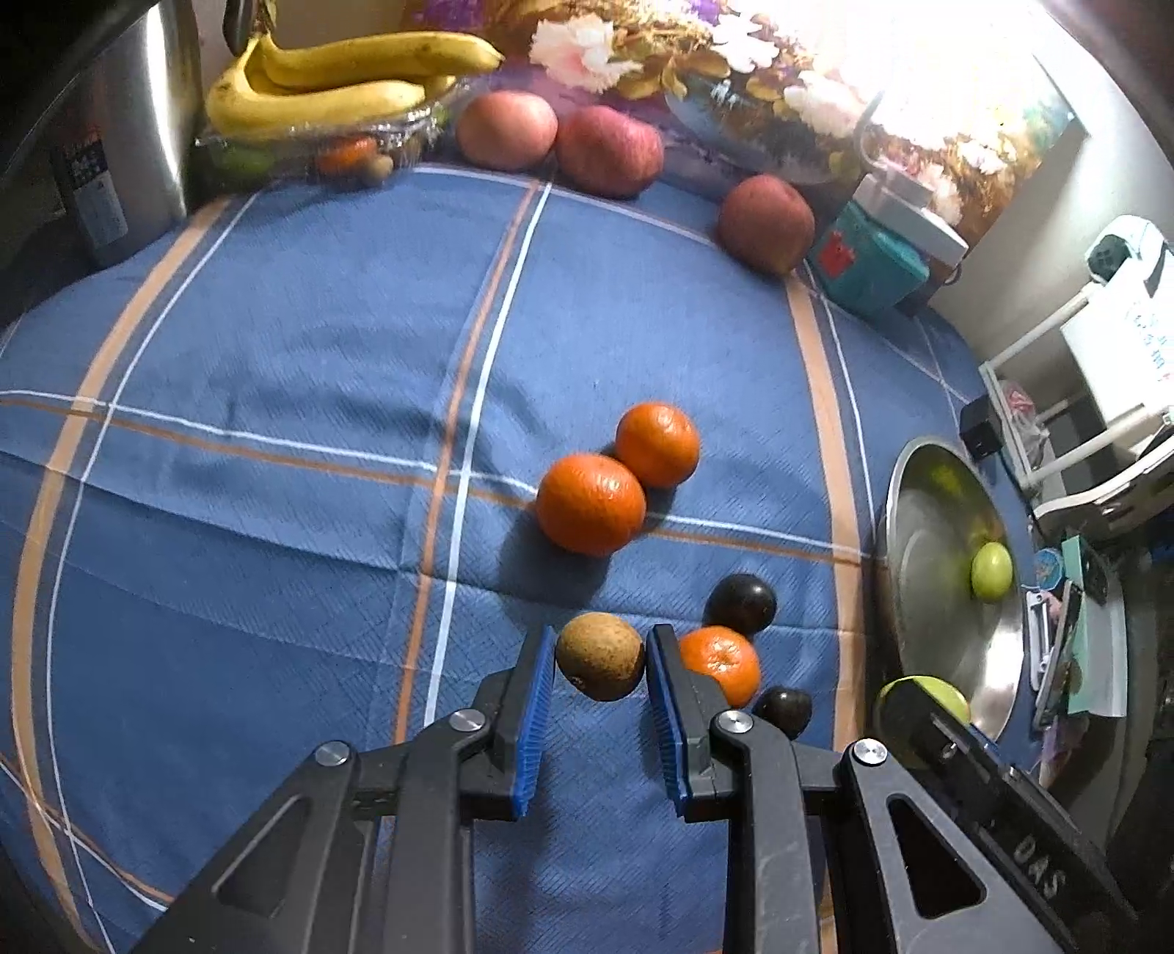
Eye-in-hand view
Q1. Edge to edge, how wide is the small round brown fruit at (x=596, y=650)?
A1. 26 mm

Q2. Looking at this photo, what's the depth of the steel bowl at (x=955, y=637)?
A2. 251 mm

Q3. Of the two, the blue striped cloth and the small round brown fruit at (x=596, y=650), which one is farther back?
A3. the blue striped cloth

